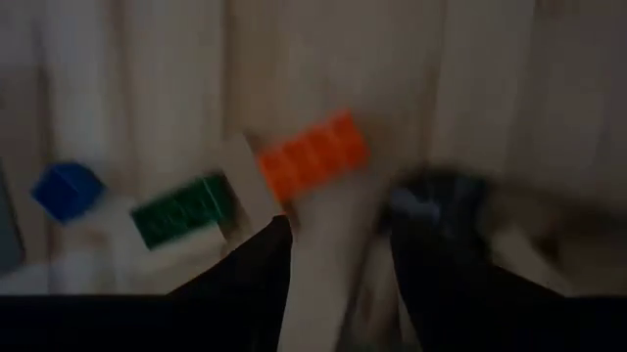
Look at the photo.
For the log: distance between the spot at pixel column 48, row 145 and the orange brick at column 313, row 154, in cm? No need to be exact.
21 centimeters.

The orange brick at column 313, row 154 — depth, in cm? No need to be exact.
19 centimeters.

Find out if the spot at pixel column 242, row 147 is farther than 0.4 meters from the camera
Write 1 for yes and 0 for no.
0

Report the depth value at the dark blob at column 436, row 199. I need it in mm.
190 millimeters.

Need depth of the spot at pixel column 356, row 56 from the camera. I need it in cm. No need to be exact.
20 centimeters.

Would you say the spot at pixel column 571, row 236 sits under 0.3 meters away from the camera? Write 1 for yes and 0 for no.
1

